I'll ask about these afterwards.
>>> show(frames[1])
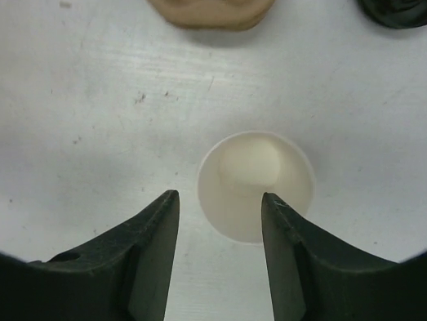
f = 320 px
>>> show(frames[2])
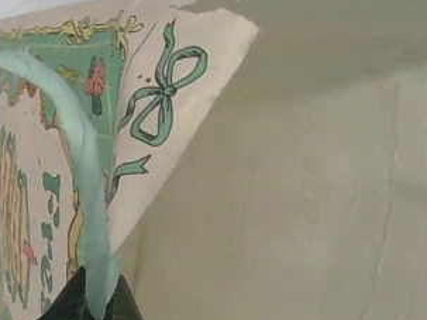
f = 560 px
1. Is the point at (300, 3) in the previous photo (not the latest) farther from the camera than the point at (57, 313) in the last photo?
yes
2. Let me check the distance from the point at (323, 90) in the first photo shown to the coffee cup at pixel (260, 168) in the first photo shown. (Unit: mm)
about 98 millimetres
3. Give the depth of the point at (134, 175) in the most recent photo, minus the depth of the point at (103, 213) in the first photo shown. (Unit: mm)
-211 millimetres
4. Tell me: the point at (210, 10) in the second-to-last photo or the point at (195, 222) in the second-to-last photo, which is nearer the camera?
the point at (210, 10) in the second-to-last photo
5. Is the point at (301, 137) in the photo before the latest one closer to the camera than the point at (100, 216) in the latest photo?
no
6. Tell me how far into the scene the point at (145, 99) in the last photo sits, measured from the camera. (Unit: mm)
about 142 millimetres
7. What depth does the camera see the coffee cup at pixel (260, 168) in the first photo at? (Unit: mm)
about 324 millimetres
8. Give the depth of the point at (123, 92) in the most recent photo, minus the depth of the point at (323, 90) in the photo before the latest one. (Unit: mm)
-159 millimetres
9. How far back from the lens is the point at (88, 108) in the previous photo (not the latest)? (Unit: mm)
about 327 millimetres
